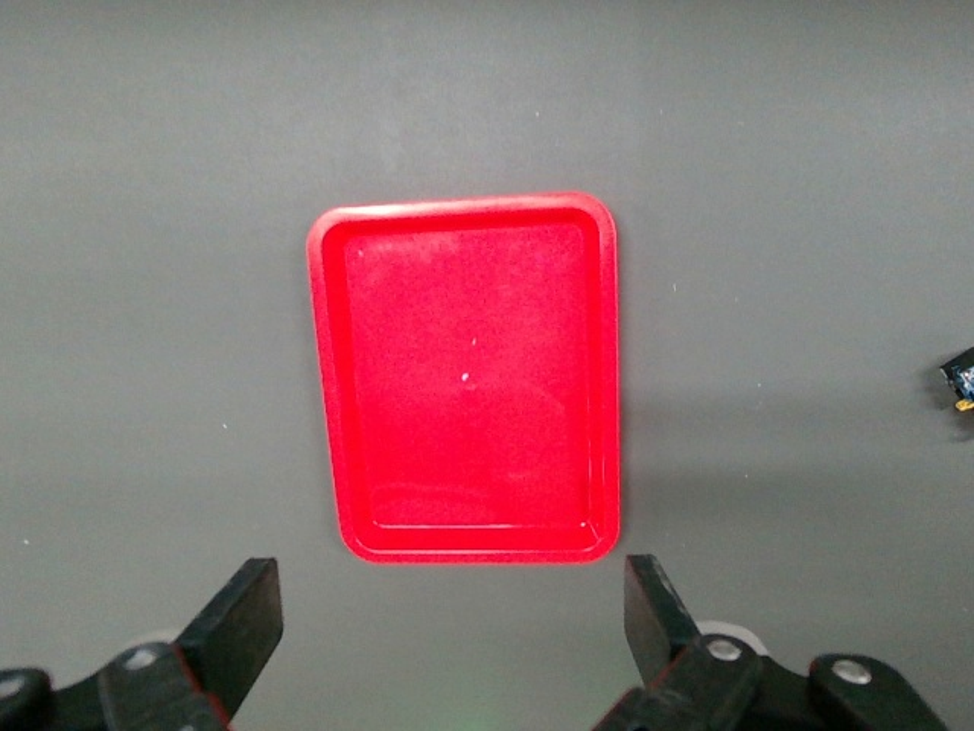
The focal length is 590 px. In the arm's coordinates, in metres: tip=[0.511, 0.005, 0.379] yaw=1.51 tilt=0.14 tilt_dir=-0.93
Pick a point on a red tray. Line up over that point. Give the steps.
Red tray: at (467, 312)
Where the gripper would land: (525, 365)
Error right in the image: about -0.052 m
Error up in the image: about 0.049 m
Image right, in the arm's axes = (cos(yaw), sin(yaw)) = (cos(1.51), sin(1.51)) = (0.061, 0.998)
Image up, in the arm's axes = (-sin(yaw), cos(yaw)) = (-0.998, 0.061)
Move = error right * image right + error up * image up = -0.052 * (0.061, 0.998) + 0.049 * (-0.998, 0.061) = (-0.052, -0.049) m
Goal = tip + move = (0.511, 0.005) + (-0.052, -0.049) = (0.459, -0.044) m
Distance to move = sqrt((-0.052)^2 + (-0.049)^2) = 0.071 m
Lined up before moving (within 0.02 m)? 0.071 >= 0.02, so no
